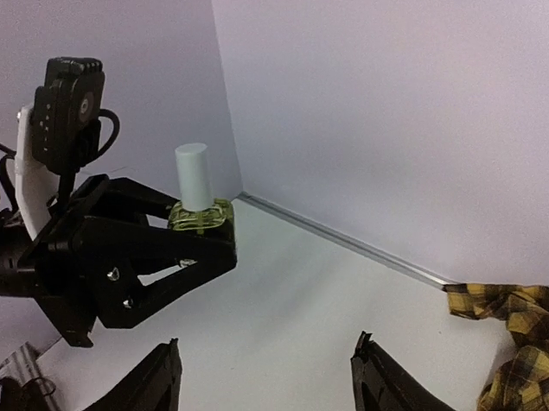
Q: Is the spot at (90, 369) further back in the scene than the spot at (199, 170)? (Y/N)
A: Y
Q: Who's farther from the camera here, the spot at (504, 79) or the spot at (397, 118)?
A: the spot at (397, 118)
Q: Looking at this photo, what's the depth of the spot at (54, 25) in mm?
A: 345 mm
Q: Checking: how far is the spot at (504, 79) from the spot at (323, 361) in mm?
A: 550 mm
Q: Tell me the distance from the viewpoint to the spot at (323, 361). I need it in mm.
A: 475 mm
